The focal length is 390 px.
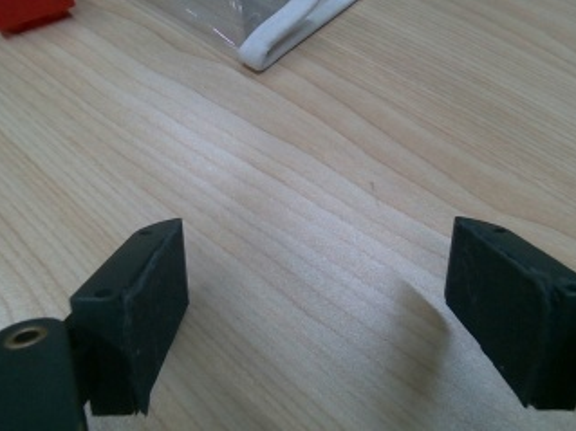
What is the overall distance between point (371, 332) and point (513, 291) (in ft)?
0.139

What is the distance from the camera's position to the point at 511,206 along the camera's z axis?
0.129 metres

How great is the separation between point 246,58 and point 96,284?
112 millimetres

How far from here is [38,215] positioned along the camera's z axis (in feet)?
0.369

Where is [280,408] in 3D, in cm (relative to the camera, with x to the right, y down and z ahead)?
(-0.2, 4.5, 9.2)

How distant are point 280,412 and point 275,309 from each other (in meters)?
0.025

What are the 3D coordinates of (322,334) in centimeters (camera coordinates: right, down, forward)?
(0.9, 3.1, 10.2)

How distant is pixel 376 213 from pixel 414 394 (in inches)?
2.05

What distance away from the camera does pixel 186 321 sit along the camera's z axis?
3.96 inches

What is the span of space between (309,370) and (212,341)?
25 mm

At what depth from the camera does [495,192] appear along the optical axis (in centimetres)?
13.2

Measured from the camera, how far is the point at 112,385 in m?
0.062

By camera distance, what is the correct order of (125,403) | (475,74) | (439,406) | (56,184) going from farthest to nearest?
(475,74), (56,184), (439,406), (125,403)

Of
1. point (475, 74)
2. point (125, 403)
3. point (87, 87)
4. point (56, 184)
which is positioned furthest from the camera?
point (475, 74)

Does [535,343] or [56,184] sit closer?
[535,343]

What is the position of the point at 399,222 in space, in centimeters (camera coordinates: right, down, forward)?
(3.5, 0.2, 12.2)

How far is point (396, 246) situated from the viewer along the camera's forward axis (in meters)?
0.118

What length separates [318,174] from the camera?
129mm

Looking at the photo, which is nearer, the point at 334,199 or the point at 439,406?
the point at 439,406

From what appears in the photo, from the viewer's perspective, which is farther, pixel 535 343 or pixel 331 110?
pixel 331 110

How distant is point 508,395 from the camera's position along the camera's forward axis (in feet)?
0.321

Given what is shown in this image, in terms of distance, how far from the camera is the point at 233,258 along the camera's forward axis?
111 mm

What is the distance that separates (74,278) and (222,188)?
4.8cm
